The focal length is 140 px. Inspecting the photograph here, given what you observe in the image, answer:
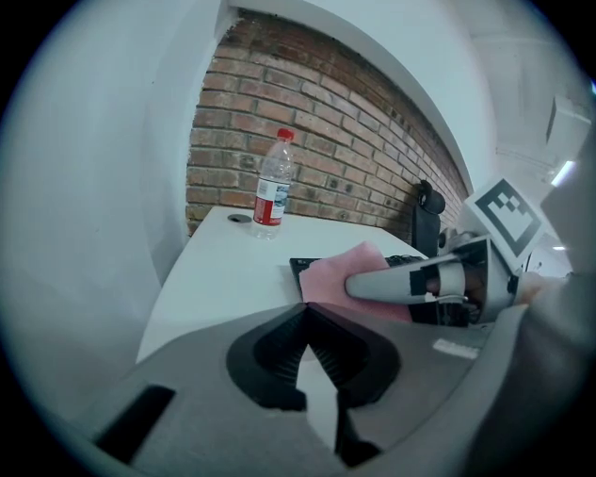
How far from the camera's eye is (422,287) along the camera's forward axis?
0.084m

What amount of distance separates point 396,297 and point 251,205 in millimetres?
471

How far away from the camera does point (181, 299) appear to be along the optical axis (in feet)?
0.459

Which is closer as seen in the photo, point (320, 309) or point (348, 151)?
point (320, 309)

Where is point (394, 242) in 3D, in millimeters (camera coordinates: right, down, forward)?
(413, 19, 541)

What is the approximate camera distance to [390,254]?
419mm

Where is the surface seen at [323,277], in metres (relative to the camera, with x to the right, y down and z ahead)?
(0.029, 0.045, 0.157)

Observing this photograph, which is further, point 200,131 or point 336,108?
point 336,108

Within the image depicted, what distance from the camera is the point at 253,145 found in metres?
0.382

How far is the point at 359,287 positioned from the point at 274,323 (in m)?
0.088

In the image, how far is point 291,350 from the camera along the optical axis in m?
0.077

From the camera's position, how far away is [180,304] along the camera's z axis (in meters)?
0.134

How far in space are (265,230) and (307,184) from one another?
11.19 inches

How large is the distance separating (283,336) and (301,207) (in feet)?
1.612

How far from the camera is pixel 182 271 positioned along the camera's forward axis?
0.174 m

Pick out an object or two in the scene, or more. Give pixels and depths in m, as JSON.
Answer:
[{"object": "cloth", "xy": [332, 272], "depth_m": 0.154}]

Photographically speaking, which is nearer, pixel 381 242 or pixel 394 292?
pixel 394 292

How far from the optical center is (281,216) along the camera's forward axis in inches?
11.97
